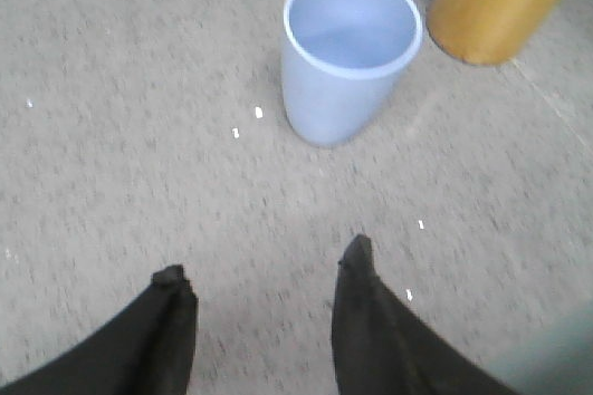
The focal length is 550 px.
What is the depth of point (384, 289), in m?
0.10
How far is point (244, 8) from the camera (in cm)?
44.4
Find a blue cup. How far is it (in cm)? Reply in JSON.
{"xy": [353, 22], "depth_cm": 35.3}
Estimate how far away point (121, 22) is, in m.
0.43
